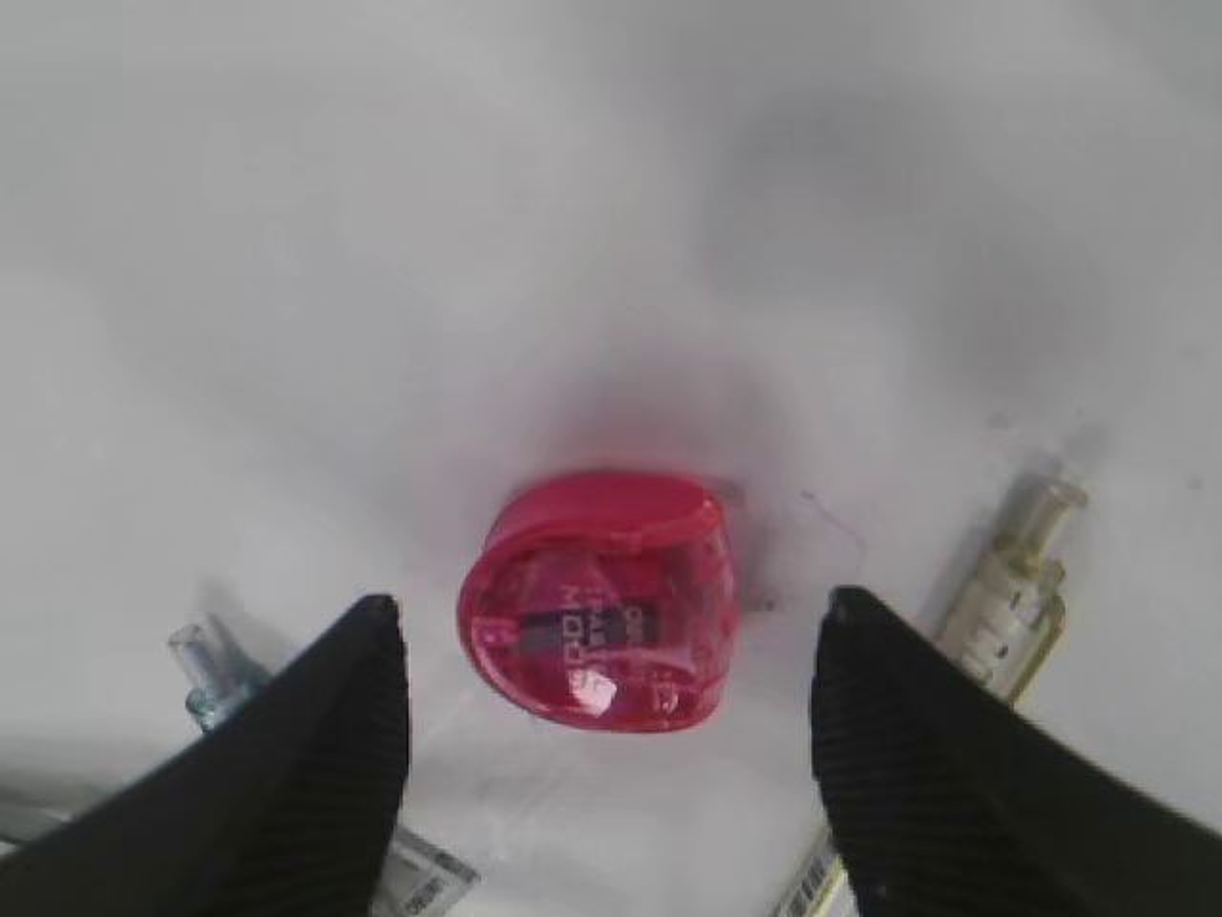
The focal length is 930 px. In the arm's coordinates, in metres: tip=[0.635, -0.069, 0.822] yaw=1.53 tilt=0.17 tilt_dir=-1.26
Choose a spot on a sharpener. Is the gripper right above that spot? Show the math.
Sharpener: pixel (602, 602)
Where the gripper would land: (617, 566)
Offset right in the image ~ -0.002 m
Offset up in the image ~ -0.005 m
Image right, in the arm's axes = (cos(yaw), sin(yaw)) = (cos(1.53), sin(1.53)) = (0.041, 0.999)
Image up, in the arm's axes = (-sin(yaw), cos(yaw)) = (-0.999, 0.041)
Move = offset right * image right + offset up * image up = -0.002 * (0.041, 0.999) + (-0.005) * (-0.999, 0.041) = (0.005, -0.002) m
Target = tip + move = (0.635, -0.069) + (0.005, -0.002) = (0.640, -0.071) m
Length of the move = sqrt(0.005**2 + (-0.002)**2) = 0.005 m
Lined up (within 0.02 m)? 0.005 < 0.02, so yes
